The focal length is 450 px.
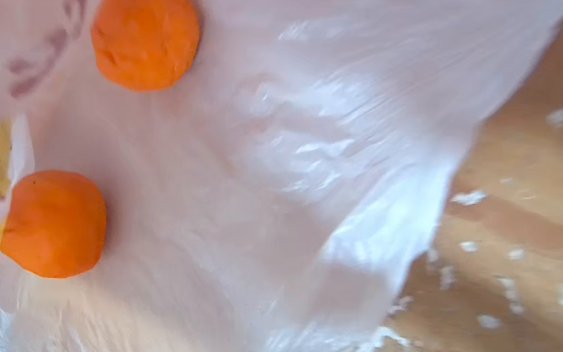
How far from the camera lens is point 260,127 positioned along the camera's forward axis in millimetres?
275

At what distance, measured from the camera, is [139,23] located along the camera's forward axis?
0.262 m

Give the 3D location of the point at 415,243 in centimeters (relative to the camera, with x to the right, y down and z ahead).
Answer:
(6.0, 3.0, 23.7)

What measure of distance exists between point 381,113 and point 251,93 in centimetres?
7.7

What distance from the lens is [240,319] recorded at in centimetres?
27.3

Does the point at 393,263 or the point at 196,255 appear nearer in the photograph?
the point at 393,263

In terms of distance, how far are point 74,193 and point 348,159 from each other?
18.5cm

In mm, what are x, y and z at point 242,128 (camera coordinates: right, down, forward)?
(-26, -28, 281)

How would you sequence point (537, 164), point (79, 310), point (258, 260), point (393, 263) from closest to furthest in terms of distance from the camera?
point (537, 164), point (393, 263), point (258, 260), point (79, 310)

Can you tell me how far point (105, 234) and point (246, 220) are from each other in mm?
119

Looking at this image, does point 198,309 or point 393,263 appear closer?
point 393,263

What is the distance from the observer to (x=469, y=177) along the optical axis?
0.230 metres

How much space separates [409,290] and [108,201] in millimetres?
216

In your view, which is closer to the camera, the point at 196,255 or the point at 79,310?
the point at 196,255

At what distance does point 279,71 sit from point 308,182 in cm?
6.4

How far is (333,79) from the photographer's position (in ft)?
0.845

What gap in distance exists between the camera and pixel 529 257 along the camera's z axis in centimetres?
21.9

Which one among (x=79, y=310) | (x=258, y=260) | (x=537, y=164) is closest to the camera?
(x=537, y=164)

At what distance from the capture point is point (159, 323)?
29.9 centimetres

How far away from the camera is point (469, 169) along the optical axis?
23.0 centimetres

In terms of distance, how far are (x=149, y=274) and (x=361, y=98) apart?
0.577ft

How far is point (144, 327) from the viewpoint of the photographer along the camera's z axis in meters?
0.305

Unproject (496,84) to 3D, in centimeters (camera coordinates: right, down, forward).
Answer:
(9.1, -3.8, 22.8)
